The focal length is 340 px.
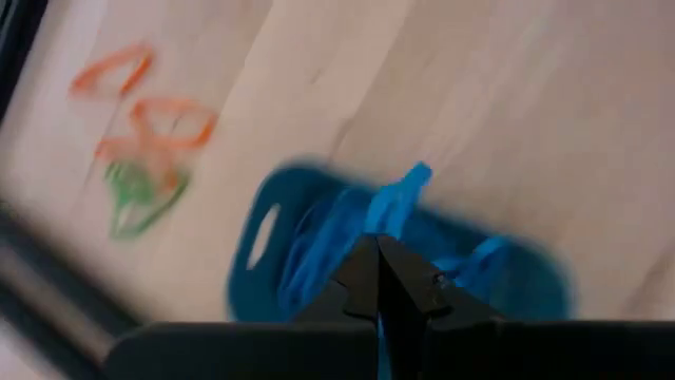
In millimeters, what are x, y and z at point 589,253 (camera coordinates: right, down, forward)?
(140, 34, 190)

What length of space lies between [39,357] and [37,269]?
0.241 ft

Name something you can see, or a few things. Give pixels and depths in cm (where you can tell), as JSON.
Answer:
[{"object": "blue basket", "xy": [253, 248], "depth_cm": 19.4}, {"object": "blue rubber band", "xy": [399, 203]}]

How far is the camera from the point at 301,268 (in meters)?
0.20

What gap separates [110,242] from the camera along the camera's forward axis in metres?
0.28

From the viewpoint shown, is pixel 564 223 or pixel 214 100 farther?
pixel 214 100

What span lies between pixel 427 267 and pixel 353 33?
19.2 cm

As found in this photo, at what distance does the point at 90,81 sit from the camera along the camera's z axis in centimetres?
28.4

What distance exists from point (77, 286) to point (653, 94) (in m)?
0.42

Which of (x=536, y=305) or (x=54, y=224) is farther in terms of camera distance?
(x=54, y=224)

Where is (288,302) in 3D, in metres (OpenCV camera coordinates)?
(-0.032, 0.066, 0.207)

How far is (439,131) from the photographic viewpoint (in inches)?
8.32

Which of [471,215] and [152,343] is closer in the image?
[152,343]

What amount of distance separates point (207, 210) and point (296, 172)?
109mm

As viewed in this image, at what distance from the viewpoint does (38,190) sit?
0.984 feet

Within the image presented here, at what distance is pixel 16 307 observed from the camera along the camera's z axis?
0.29 metres

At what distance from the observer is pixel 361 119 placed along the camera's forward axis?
22.4 cm

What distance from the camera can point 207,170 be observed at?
0.833 feet
